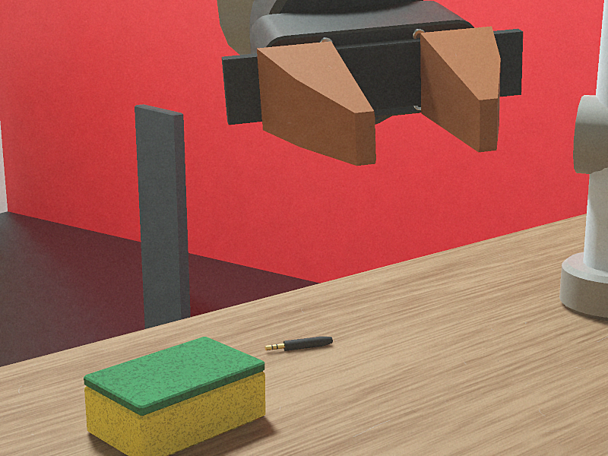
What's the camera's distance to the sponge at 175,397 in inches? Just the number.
22.4
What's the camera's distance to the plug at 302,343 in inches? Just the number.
28.5
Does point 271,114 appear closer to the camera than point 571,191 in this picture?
yes
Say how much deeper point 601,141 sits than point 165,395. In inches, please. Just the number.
7.4
